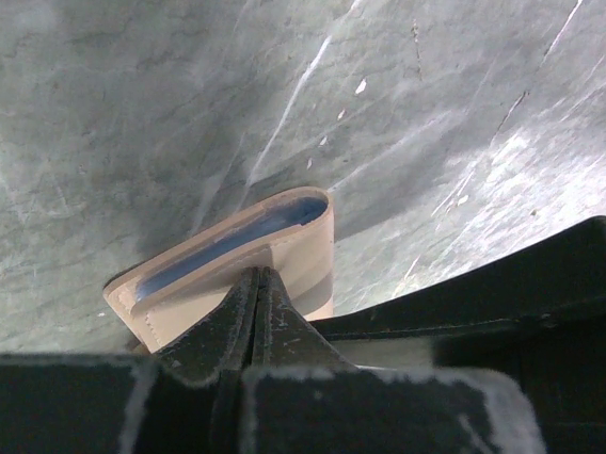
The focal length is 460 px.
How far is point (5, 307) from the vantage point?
12.5 cm

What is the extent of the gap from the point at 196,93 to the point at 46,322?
0.281 feet

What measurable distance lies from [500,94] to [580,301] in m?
0.112

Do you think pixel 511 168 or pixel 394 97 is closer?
pixel 394 97

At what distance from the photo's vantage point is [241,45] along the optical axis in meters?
0.111

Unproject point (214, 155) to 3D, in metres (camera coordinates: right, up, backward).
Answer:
(-0.025, 0.021, -0.130)

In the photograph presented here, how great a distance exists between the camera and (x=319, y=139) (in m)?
0.151

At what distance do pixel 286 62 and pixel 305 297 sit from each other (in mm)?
90

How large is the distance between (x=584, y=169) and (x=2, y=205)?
356 millimetres

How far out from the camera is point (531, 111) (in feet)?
0.733

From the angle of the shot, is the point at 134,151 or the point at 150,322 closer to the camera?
the point at 134,151

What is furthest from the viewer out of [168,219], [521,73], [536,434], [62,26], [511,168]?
[511,168]

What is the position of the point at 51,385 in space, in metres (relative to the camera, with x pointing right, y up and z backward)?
(-0.018, -0.011, -0.032)

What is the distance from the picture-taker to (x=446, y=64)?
0.162 metres

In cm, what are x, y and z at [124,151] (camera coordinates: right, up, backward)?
(-4.5, 1.9, -11.3)

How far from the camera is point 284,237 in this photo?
5.71 inches

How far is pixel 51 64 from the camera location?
0.089 meters

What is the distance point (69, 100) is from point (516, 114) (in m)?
0.194

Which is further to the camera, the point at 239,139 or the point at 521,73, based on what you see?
the point at 521,73

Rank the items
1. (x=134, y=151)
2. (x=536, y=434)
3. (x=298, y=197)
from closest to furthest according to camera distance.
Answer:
1. (x=536, y=434)
2. (x=134, y=151)
3. (x=298, y=197)

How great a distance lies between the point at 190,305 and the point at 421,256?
0.164 m

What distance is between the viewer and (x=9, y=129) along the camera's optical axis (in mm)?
93

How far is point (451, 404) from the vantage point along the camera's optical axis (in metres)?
0.032
